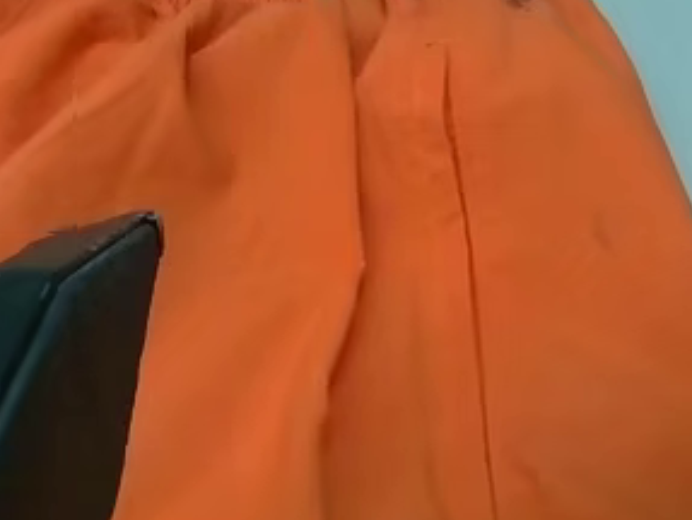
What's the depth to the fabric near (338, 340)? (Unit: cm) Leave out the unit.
19.7

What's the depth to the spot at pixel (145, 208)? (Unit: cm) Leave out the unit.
21.4

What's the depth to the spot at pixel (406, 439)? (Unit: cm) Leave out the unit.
19.1

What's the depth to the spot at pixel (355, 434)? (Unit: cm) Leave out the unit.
19.0

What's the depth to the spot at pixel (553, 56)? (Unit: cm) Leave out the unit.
23.0

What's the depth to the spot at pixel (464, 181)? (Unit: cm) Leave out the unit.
22.5

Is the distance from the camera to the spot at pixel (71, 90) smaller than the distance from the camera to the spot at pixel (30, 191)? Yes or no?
No

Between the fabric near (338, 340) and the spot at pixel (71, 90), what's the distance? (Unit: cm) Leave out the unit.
11.1

